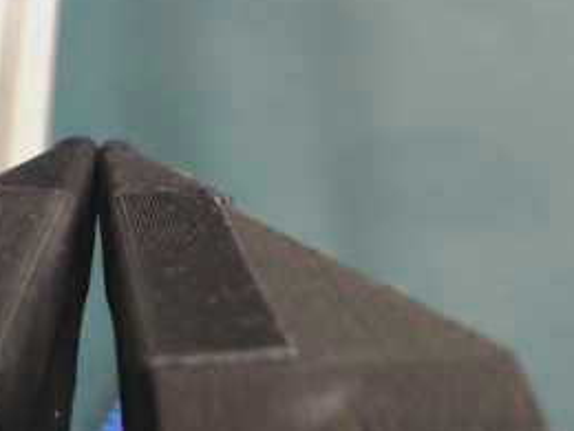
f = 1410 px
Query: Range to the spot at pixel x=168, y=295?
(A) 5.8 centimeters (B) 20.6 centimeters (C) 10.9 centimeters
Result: C
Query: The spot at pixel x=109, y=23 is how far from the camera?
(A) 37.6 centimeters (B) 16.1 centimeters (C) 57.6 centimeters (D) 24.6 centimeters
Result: C
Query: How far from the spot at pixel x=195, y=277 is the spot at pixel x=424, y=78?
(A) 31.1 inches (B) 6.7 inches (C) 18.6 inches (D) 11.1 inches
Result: C
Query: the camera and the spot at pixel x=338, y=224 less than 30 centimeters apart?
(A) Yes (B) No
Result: B
